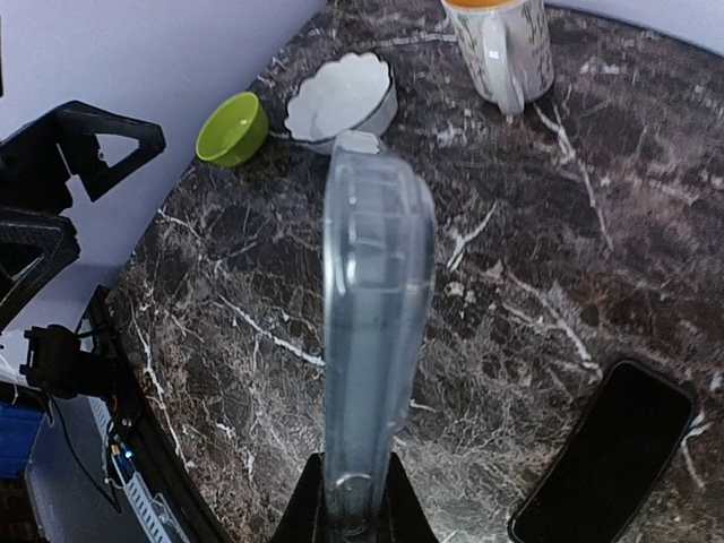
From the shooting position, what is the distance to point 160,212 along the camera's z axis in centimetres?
58.2

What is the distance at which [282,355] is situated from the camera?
1.194 ft

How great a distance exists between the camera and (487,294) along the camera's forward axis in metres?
0.292

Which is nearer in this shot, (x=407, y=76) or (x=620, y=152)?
(x=620, y=152)

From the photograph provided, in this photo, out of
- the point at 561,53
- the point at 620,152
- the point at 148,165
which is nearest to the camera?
the point at 620,152

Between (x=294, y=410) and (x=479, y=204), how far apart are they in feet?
0.810

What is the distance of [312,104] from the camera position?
0.450 metres

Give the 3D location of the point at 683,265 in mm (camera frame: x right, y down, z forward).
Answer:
(252, -5, 219)

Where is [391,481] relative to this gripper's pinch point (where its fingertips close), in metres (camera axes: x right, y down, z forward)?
(0.008, -0.009, -0.022)

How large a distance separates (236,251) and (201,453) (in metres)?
0.236

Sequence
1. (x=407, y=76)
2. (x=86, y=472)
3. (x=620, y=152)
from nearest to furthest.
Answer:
(x=620, y=152), (x=407, y=76), (x=86, y=472)

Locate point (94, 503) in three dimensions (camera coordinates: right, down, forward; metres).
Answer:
(-0.396, 0.357, 0.432)

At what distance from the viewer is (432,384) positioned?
0.944 feet

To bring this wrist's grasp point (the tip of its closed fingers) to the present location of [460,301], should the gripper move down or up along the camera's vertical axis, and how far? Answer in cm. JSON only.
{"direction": "up", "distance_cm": 2.9}

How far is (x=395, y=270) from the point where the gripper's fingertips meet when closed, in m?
0.068

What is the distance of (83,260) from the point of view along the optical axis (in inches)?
22.79

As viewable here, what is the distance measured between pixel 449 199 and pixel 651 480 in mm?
281

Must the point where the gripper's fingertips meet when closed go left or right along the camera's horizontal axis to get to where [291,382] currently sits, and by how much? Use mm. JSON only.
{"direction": "left", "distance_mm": 56}

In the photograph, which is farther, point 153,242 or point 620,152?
point 153,242

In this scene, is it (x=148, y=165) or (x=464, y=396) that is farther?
(x=148, y=165)

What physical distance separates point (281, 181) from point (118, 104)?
0.334 meters

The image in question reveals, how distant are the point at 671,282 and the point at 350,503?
28.7 cm

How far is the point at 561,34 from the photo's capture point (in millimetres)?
337

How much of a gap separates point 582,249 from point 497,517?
211mm

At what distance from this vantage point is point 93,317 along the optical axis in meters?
0.588

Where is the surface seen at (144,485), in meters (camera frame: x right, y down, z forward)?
(-0.263, 0.271, 0.393)

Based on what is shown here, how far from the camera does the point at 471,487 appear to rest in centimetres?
24.5
